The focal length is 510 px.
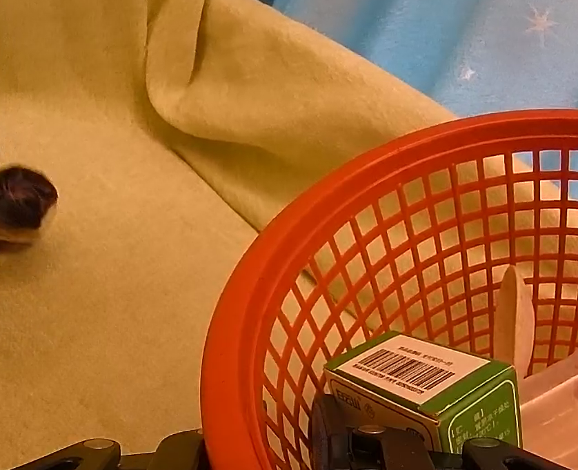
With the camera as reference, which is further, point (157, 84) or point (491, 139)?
point (157, 84)

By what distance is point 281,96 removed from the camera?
1.431ft

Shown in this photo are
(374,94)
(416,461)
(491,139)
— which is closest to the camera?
(416,461)

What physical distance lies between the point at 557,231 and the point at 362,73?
0.26 m

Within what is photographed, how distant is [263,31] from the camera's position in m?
0.45

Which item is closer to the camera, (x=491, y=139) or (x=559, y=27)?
(x=491, y=139)

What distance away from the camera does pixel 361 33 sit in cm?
55.8

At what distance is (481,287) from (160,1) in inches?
18.49

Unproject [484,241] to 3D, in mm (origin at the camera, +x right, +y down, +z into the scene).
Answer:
(84, 2, 198)

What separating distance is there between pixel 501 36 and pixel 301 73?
0.21 metres

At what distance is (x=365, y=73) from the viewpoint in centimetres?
40.6

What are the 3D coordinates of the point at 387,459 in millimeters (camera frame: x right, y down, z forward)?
(17, 39, 77)

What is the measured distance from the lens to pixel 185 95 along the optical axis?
50.8 centimetres

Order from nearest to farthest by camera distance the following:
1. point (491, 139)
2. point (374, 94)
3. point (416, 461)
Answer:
point (416, 461)
point (491, 139)
point (374, 94)

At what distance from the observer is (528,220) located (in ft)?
0.65

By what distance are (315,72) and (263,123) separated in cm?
6.7

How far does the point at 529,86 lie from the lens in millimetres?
442

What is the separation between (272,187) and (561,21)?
340 millimetres

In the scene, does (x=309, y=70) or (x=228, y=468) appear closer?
(x=228, y=468)

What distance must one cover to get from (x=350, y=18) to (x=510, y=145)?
456 millimetres

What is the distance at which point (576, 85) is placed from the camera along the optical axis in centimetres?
42.7

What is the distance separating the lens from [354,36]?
22.29 inches

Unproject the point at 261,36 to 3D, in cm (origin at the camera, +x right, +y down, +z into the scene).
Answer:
(-2.6, -19.6, 45.5)
